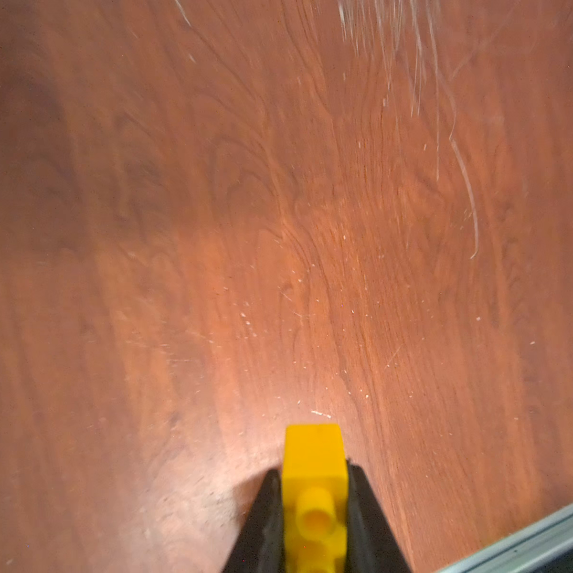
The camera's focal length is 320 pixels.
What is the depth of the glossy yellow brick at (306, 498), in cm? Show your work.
Physical size ~ 1.5 cm
Opposite edges: (282, 498), (347, 498)
Apparent size = 347 - 282 = 65 px
Depth = focal length * physical size / apparent size = 320 * 1.5 / 65 = 7.4 cm
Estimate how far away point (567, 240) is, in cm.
35.0
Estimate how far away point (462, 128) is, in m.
0.318
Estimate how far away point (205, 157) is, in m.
0.262
